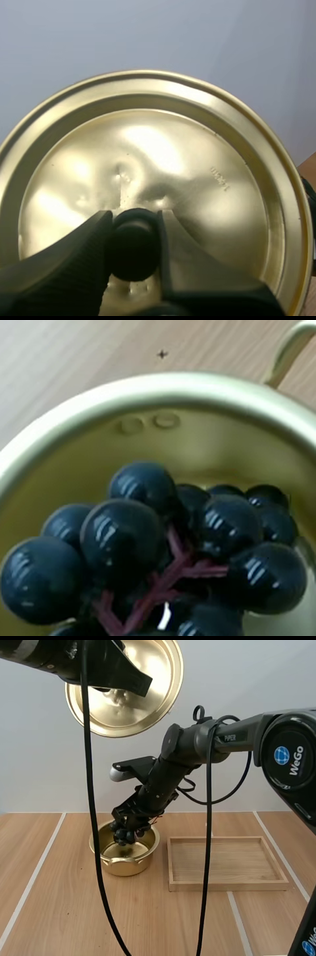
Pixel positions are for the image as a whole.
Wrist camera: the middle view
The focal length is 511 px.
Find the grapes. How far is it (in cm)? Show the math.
Position in the image: (139, 555)
Edges: (85, 560), (161, 522)
Size in the image = √((161 - 85)² + (560 - 522)²) = 85 px
True size ≈ 2.1 cm
Depth = focal length × true size / size in the image = 511 × 2.1 / 85 = 12.6 cm
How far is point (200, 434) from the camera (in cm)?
19.2
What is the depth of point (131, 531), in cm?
12.3
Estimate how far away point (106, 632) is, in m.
0.129
